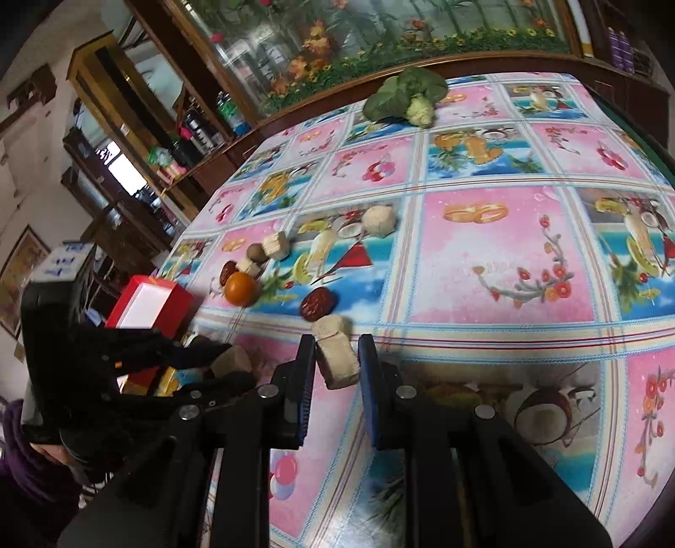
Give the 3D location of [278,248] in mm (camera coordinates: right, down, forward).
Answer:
(-53, -27, 239)

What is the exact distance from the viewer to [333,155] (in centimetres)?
37.0

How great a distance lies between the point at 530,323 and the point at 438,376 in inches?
2.45

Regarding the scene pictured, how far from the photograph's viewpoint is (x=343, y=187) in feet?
0.951

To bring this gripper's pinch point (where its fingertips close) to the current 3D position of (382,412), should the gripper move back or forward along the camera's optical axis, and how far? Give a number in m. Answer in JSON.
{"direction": "back", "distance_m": 0.058}

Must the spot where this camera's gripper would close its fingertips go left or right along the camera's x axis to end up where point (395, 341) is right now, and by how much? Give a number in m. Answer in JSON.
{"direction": "right", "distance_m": 0.035}

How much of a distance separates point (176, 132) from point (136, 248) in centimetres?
127.5

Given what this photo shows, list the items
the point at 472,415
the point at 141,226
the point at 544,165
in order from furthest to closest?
the point at 141,226 → the point at 544,165 → the point at 472,415

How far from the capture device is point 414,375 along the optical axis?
13.1 centimetres

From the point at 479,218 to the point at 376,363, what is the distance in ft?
0.485

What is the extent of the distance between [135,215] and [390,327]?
153.43 inches

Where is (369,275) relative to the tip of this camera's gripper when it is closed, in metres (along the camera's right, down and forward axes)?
(0.025, -0.039, 0.062)

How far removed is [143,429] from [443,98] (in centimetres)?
49.8

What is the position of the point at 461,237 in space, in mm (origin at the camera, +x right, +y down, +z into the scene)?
(93, -30, 173)

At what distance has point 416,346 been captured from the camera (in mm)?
142

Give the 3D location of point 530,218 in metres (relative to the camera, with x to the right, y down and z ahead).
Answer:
(0.147, -0.045, 0.151)

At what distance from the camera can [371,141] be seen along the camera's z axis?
0.346 meters

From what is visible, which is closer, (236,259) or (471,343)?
(471,343)

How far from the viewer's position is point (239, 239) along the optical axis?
33.3 centimetres

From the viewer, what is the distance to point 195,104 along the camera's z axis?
1.367m

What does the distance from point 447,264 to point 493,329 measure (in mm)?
57

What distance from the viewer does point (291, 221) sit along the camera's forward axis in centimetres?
29.1

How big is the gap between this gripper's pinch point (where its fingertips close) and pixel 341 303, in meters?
0.061

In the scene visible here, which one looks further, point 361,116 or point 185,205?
point 185,205

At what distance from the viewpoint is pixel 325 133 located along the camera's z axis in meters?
0.450

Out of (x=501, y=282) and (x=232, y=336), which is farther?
(x=232, y=336)

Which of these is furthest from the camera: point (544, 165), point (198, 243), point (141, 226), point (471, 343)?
point (141, 226)
